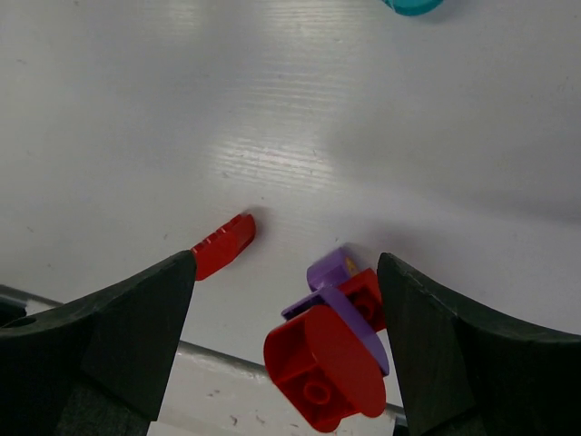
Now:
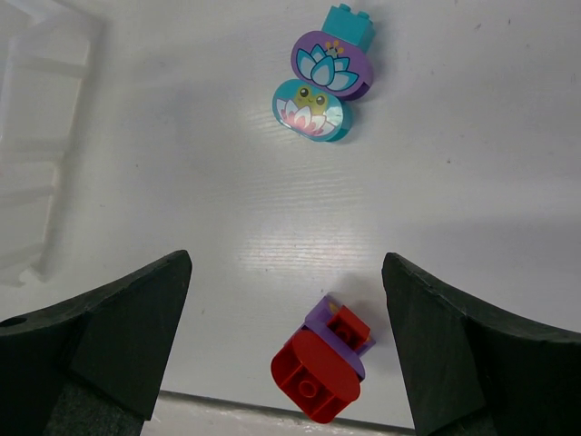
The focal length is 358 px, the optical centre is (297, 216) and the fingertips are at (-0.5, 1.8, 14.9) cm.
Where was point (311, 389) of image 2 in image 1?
[322, 394]
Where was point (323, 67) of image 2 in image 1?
out of view
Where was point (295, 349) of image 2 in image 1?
[308, 338]
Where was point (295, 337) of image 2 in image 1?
[307, 317]
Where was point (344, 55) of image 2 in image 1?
out of view
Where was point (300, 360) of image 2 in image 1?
[314, 356]
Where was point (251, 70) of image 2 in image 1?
out of view
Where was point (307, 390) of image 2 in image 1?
[315, 394]
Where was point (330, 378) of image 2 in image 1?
[353, 385]
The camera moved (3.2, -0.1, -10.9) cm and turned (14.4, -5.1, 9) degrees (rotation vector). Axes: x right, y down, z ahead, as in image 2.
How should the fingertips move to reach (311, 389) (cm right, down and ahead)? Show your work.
In image 1: (322, 394)
Lens distortion: small
Without the rotation = (322, 394) rotated by (-14.4, 5.1, -9) degrees = (403, 519)
Shift in y = 519 − 389 = 130 px
Pixels from centre = 519 − 216 = 303 px
Depth = (focal length × move down − pixels from centre × move ahead) / shift = (358 × (-0.1) − 303 × (-10.9)) / 130 = (-35.8 − (-3302.7)) / 130 = 3266.9 / 130 = 25.1 cm
Right of the camera = (x − centre x) × depth / focal length = (311 − 297) × 25.1 / 358 = 1.0 cm
Down from the camera = (y − centre y) × depth / focal length = (389 − 216) × 25.1 / 358 = 12.1 cm
Offset = (right, down, depth) − fingertips = (1.0, 12.1, 25.1) − (-0.5, 1.8, 14.9) = (1.5, 10.3, 10.2) cm
Between the fingers? no
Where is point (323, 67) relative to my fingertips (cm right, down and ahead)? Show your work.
In image 1: out of view, so can't triangulate
Depth by eye ≈ 27.3 cm
Right of the camera = (x − centre x) × depth / focal length = (323 − 297) × 27.3 / 358 = 2.0 cm
Down from the camera = (y − centre y) × depth / focal length = (67 − 216) × 27.3 / 358 = -11.4 cm
Offset = (right, down, depth) − fingertips = (2.0, -11.4, 27.3) − (-0.5, 1.8, 14.9) = (2.5, -13.2, 12.4) cm
Between the fingers? no
